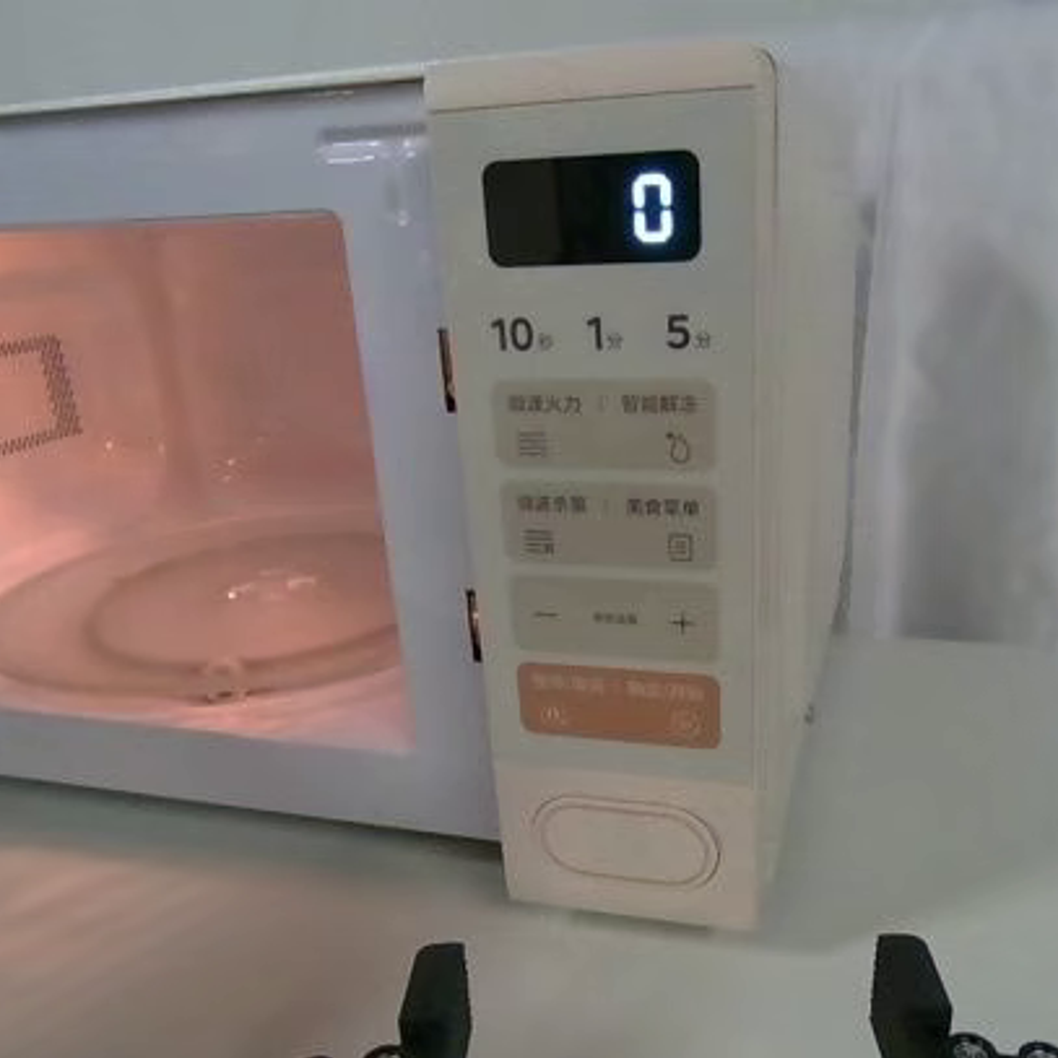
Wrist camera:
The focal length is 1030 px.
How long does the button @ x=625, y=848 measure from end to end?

The maximum extent of the button @ x=625, y=848 is roughly 5.6 centimetres.

